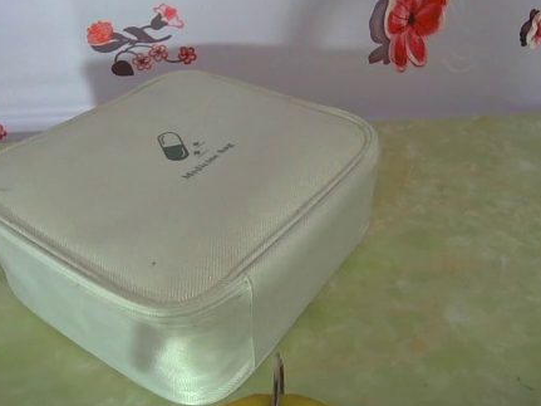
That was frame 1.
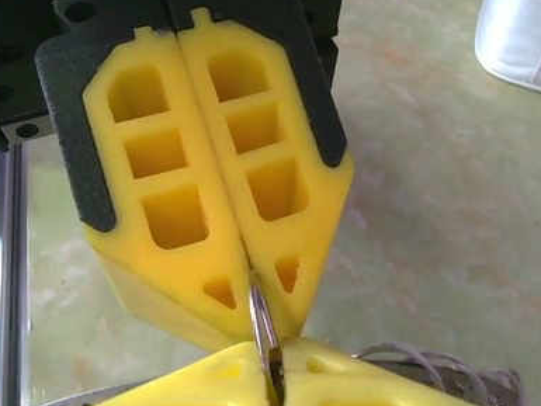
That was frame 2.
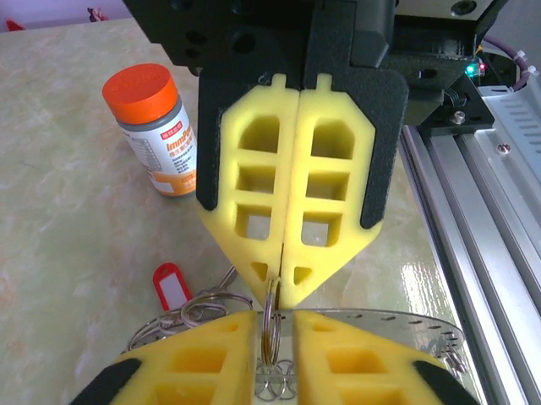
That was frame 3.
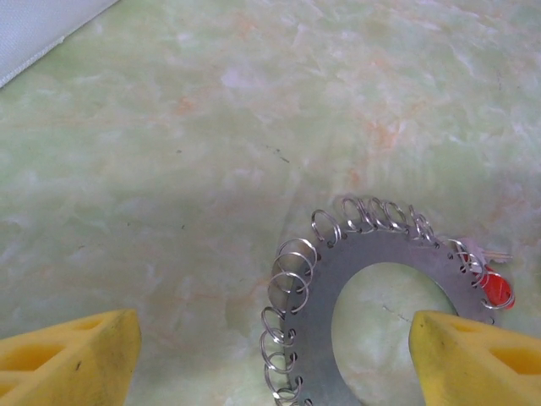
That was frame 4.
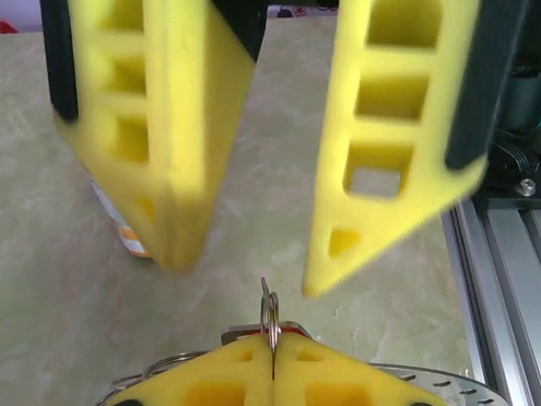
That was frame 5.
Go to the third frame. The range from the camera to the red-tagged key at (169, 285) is 256 mm.
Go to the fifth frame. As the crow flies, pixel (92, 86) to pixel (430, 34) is 60 mm.
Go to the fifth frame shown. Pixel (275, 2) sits 123 mm from the camera.
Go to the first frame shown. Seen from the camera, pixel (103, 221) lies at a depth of 301 mm.
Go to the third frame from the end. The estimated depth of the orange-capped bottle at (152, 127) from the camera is 245 mm.
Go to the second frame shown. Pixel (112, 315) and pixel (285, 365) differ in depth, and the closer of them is pixel (285, 365).
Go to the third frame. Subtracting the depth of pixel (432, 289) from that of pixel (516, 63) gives 143 mm.
